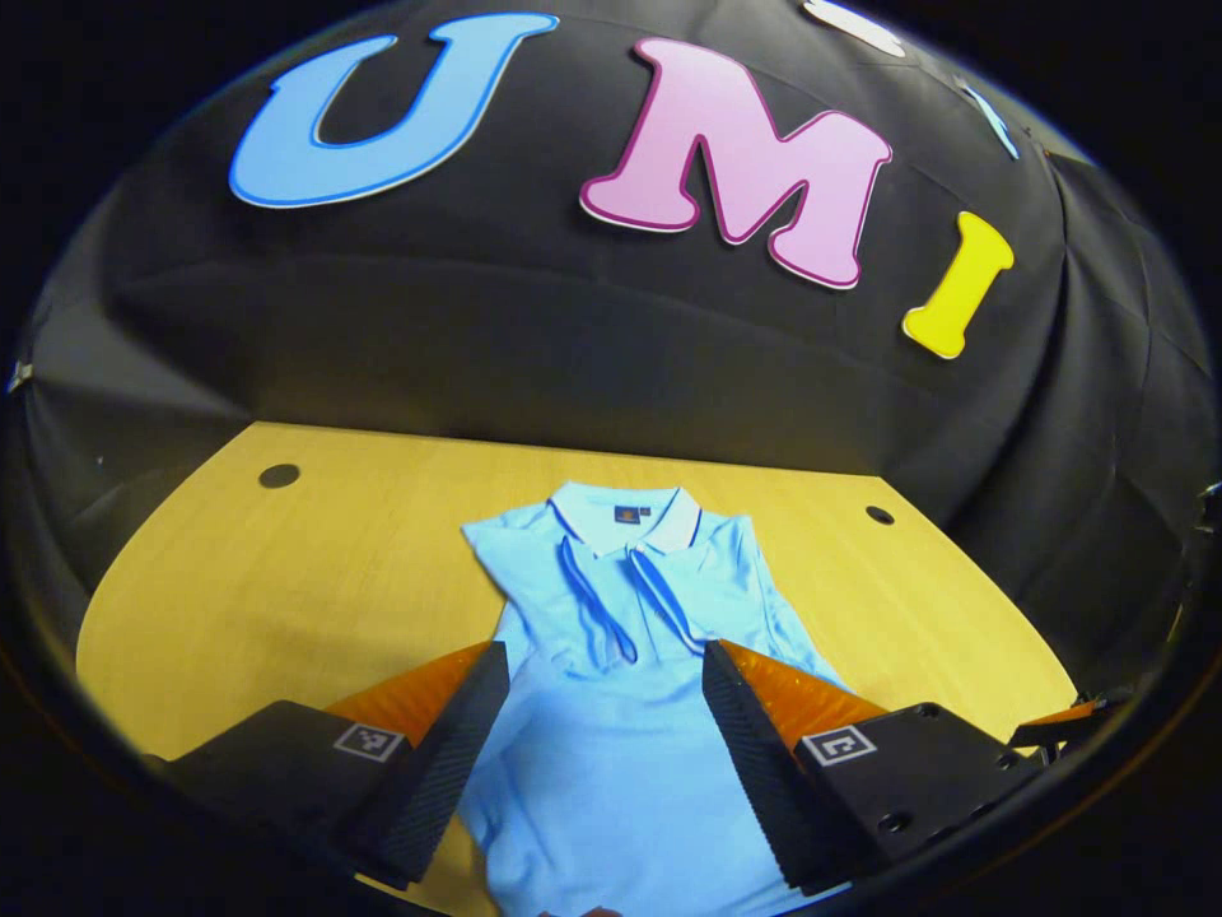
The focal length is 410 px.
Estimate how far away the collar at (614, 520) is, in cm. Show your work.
True span ≈ 14.9 cm
Edges: (559, 517), (698, 525)
Span in pixels = √((698 - 559)² + (525 - 517)²) = 139 px
Depth = focal length × true span / span in pixels = 410 × 14.9 / 139 = 43.9 cm
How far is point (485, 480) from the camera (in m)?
0.445
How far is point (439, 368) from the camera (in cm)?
41.6
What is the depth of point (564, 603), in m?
0.312
